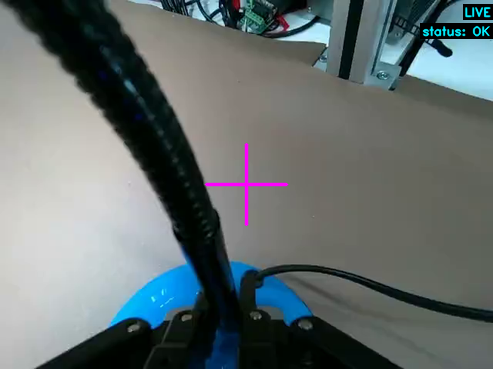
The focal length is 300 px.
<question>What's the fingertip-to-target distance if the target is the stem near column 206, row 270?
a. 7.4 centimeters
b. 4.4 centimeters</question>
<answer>a</answer>
